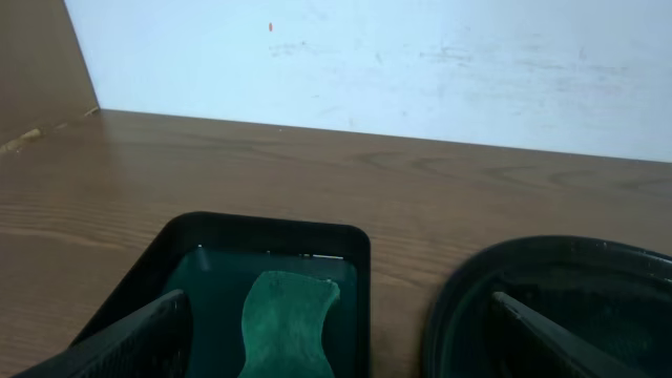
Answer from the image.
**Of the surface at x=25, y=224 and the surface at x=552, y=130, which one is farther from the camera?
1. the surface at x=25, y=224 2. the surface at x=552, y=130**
2

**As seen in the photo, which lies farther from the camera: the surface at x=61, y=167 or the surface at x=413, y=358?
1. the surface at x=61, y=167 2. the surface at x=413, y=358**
1

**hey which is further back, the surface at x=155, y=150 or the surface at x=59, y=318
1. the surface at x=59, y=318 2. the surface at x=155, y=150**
2

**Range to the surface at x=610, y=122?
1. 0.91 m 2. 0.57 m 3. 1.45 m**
2

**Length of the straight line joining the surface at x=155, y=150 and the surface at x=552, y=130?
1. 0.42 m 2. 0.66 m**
2

